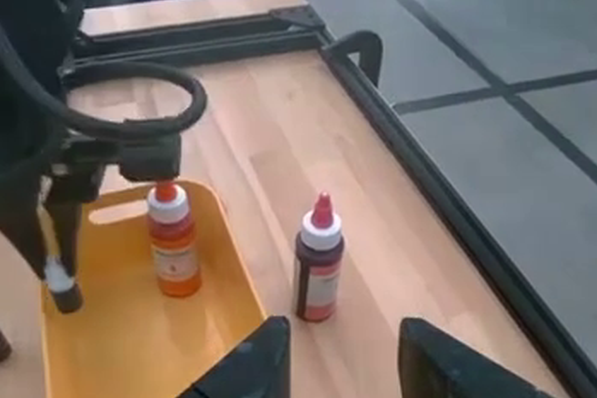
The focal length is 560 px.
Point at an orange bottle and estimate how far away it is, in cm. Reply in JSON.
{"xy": [171, 224], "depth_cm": 39.7}
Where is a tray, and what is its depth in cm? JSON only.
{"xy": [129, 349], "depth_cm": 41.4}
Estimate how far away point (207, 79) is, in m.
0.680
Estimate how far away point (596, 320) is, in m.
1.478
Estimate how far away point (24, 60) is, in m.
0.224
